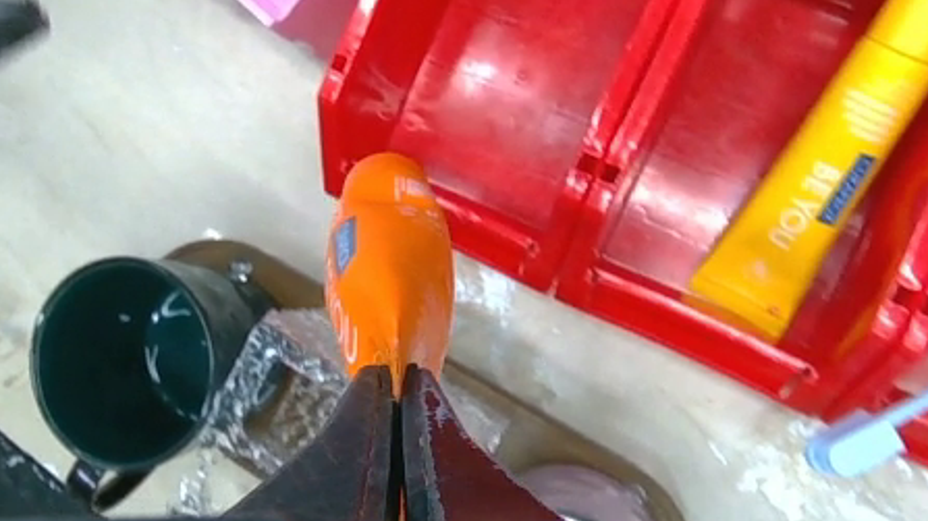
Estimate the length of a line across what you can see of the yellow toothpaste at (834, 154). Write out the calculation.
Actual span ≈ 3.3 cm
Opposite edges: (797, 132), (872, 177)
Span in the image = √((872 - 797)² + (177 - 132)²) = 87 px
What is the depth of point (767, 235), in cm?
34.6
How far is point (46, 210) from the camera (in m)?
0.48
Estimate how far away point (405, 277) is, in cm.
16.4
